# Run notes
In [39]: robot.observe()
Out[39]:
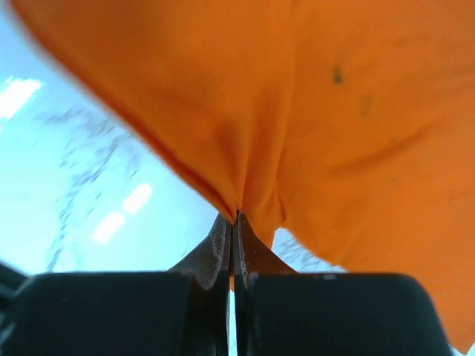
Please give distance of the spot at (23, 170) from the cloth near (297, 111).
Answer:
17.8 cm
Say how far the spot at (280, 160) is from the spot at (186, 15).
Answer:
11.0 cm
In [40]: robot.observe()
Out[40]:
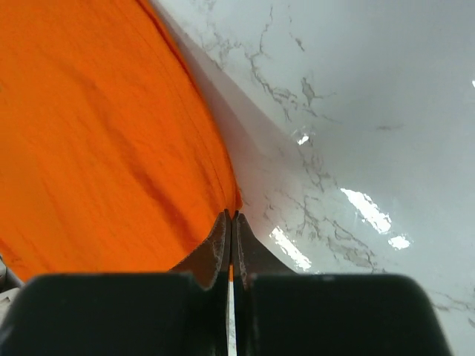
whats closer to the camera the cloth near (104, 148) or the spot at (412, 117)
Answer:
the spot at (412, 117)
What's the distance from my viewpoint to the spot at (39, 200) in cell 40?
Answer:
35.9 cm
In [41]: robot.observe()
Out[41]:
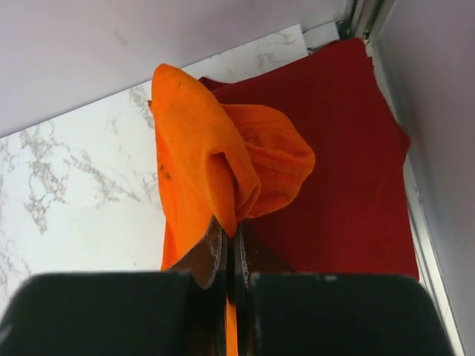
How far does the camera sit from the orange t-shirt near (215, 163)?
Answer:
12.2 cm
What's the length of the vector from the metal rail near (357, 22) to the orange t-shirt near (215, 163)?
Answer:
25.1 cm
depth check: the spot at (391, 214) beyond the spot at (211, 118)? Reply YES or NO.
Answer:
YES
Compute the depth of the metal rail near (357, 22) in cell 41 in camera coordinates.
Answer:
28.1 cm
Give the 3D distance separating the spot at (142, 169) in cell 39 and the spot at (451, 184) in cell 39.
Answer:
27.0 cm
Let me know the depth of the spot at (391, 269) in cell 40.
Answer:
15.6 cm
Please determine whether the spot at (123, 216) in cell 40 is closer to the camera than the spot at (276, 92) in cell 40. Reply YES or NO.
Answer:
NO
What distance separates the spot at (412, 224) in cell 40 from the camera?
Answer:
14.1 cm
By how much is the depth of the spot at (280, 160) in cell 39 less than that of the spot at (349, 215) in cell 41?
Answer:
4.9 cm
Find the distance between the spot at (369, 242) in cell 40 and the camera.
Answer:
15.7 cm
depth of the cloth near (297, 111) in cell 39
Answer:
20.3 cm
